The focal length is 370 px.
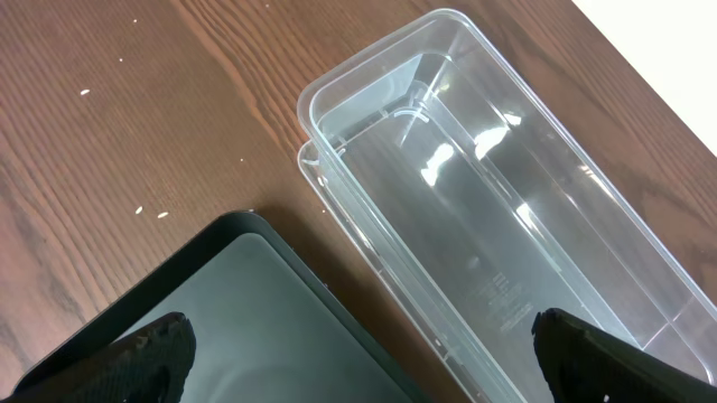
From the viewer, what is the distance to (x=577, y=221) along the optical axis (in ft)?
1.074

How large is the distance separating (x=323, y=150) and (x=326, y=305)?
130 millimetres

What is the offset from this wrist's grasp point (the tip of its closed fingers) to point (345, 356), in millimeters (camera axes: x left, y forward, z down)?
(11, 179, 83)

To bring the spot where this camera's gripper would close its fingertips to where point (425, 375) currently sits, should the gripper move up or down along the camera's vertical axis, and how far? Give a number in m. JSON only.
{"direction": "down", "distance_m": 0.100}

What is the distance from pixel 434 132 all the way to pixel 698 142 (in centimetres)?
28.6

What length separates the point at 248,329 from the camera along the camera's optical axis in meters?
0.271

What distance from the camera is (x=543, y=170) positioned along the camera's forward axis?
0.334 m

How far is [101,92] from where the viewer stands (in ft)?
0.990

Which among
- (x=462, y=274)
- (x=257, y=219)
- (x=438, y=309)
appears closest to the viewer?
(x=438, y=309)

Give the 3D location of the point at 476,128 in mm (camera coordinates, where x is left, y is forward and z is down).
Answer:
(-106, 335, -68)

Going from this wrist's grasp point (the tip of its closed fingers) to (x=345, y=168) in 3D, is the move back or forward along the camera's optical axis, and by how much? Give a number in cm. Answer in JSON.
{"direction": "forward", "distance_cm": 11.5}

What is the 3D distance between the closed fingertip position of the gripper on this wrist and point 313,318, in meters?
0.194

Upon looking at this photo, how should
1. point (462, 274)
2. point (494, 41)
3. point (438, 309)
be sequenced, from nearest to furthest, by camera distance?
point (438, 309), point (462, 274), point (494, 41)

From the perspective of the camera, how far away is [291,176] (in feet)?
1.001

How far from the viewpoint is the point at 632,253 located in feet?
1.088

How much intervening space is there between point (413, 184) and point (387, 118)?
0.065 metres

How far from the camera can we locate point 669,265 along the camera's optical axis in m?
0.327

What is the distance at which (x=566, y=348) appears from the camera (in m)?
0.082

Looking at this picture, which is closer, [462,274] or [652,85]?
[462,274]

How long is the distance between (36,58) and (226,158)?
18.1 centimetres

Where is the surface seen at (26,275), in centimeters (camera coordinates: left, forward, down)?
(24.3, 26.2, 5.4)

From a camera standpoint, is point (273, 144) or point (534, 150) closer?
point (273, 144)

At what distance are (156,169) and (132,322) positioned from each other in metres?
0.118

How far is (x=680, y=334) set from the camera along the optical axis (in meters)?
0.317

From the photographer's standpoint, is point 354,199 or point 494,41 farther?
point 494,41

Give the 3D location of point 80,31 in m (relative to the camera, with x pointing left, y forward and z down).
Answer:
(0.244, 0.312, -0.148)

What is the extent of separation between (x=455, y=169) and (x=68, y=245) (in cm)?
31.5
